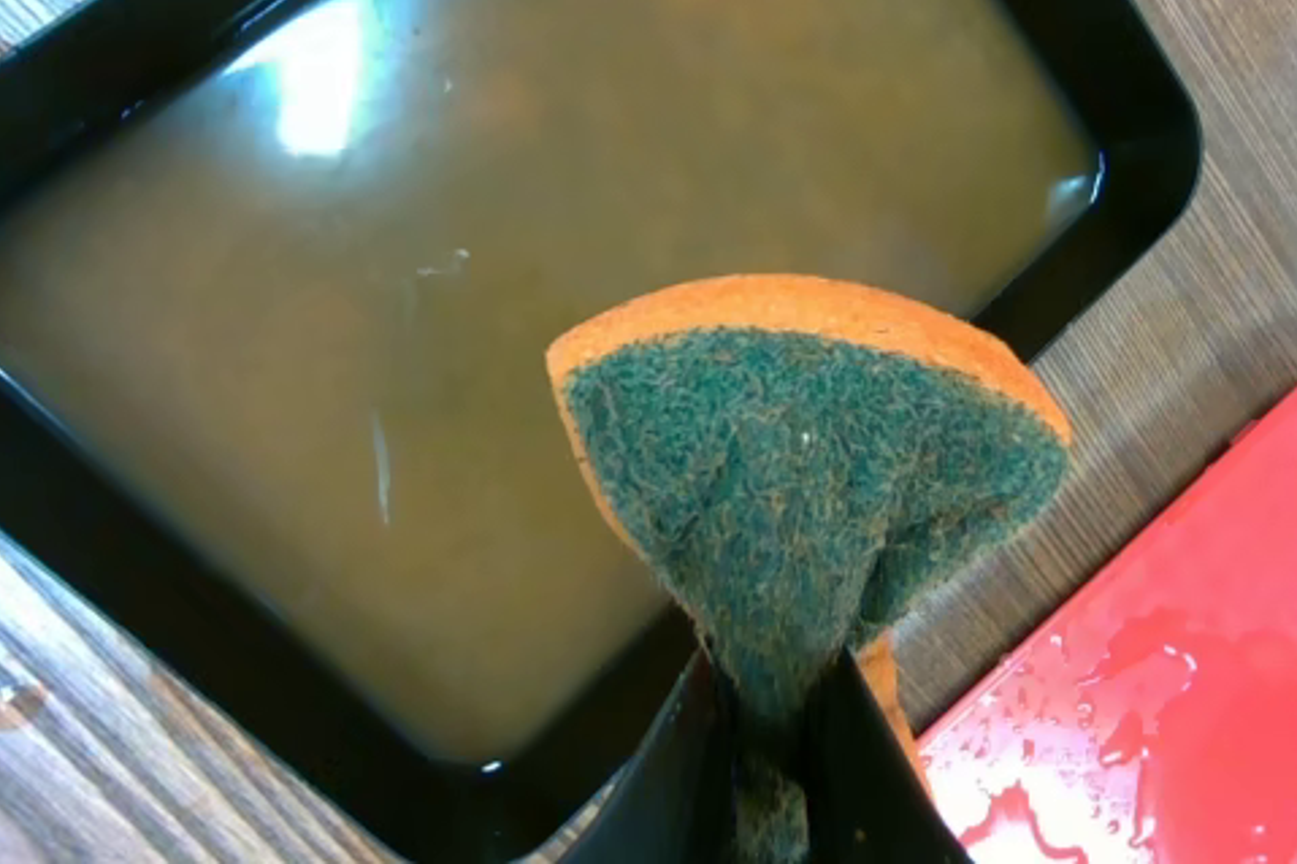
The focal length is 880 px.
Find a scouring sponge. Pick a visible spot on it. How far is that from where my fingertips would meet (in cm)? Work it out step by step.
Where the fingertips would meet: pixel (767, 690), depth ≈ 9.5 cm
Scouring sponge: pixel (816, 469), depth ≈ 8.1 cm
Forward = object depth − fingertip depth = 8.1 − 9.5 = -1.4 cm
Right of the fingertips ≈ 0.5 cm
Down from the fingertips ≈ -2.5 cm
Straight-line distance = √(forward² + right² + down²) = √((-1.4)² + 0.5² + (-2.5)²) = 2.9 cm
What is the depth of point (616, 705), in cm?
22.7
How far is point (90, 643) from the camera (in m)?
0.204
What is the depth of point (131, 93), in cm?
18.7
